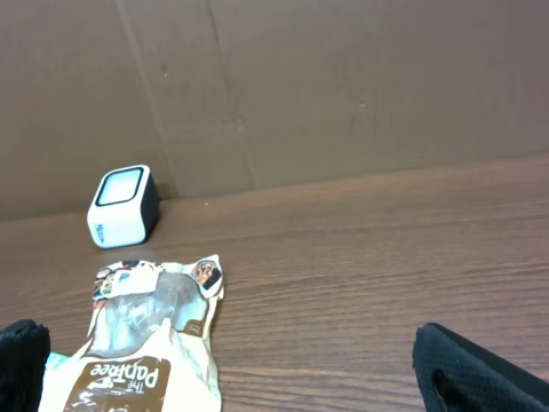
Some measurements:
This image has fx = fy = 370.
1. Point <251, 88> is how far from point <301, 109>? In m, please.
0.085
2. Point <8, 20> is how far from point <435, 26>? In m, please.
0.665
3. Point <167, 189> is how far from point <125, 163>? In m, please.
0.094
4. Which one is farther, camera-wise: point <301, 109> or point <454, 358>?
point <301, 109>
5. Compared with point <167, 189>, is point <435, 26> closer to the camera?
yes
6. How far does the camera sit from point <8, 20>? In m, please.
0.575
